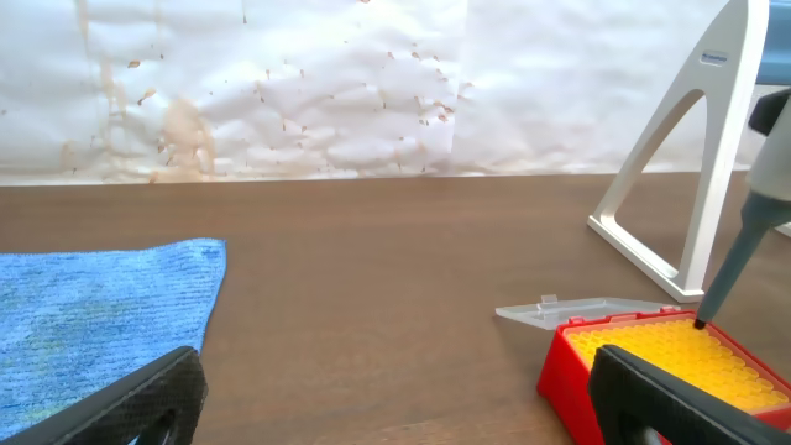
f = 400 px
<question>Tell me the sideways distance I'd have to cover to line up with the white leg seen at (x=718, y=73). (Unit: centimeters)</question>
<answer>right by 27.7cm</answer>
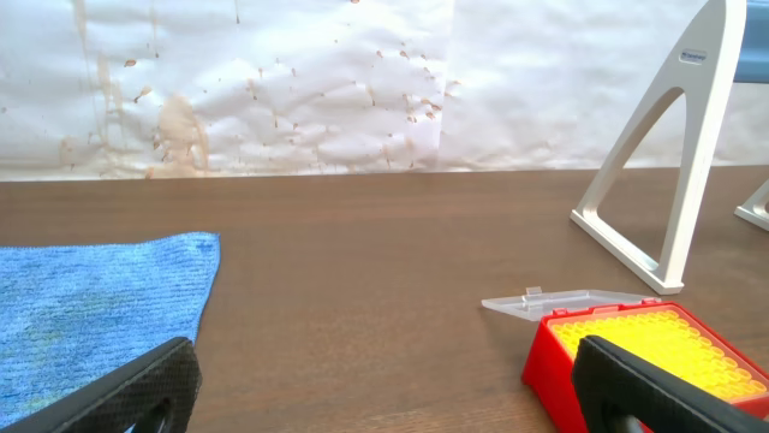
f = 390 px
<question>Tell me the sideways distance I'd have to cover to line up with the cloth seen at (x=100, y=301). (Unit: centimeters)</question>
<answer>left by 25.4cm</answer>
